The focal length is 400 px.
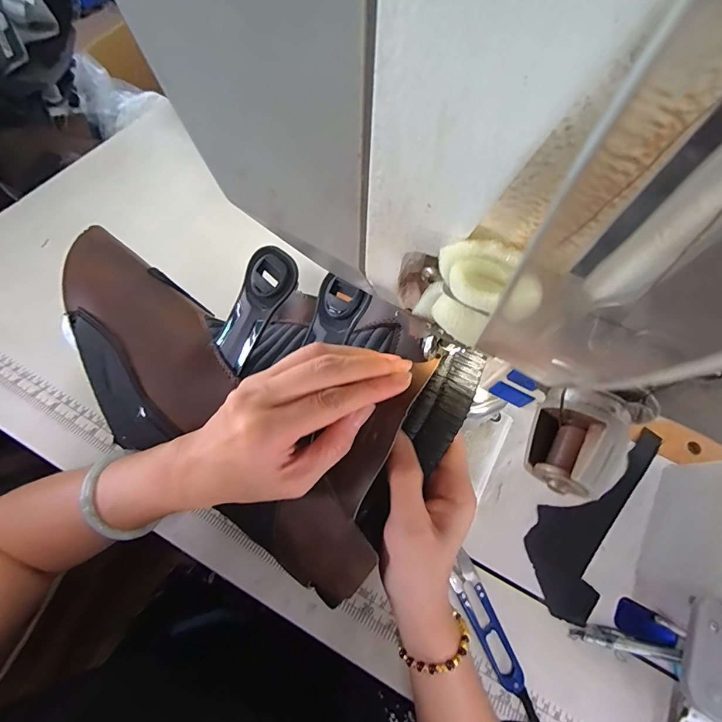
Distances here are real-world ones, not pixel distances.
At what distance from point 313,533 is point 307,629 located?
0.150 m

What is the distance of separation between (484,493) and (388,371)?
242 millimetres

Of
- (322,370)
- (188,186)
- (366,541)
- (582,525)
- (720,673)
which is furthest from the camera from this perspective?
(188,186)

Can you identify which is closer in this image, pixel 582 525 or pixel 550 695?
pixel 550 695

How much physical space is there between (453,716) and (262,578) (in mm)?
178

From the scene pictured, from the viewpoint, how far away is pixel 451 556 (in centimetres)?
23.1

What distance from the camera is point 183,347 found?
0.273 m

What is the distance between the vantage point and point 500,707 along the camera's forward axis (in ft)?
1.071

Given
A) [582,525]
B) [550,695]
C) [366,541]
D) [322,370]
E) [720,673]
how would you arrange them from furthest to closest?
[582,525]
[550,695]
[720,673]
[366,541]
[322,370]

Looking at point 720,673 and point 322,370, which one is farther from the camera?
point 720,673

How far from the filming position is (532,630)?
357 mm

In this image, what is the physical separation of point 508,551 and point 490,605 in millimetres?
50

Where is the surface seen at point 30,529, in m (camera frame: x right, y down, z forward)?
(-0.239, 0.122, 0.291)

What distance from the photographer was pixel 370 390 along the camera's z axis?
21.3 cm

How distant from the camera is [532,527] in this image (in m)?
0.385

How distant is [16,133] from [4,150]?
0.110ft

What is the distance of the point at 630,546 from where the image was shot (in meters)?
0.386

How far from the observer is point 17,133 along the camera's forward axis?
0.641 meters

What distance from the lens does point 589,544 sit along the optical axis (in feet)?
1.259

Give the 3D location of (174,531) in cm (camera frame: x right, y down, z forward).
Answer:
(-16.7, 15.3, 36.1)

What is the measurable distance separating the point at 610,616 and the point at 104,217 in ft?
2.424

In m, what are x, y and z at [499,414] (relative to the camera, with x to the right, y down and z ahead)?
(0.142, 0.055, 0.413)
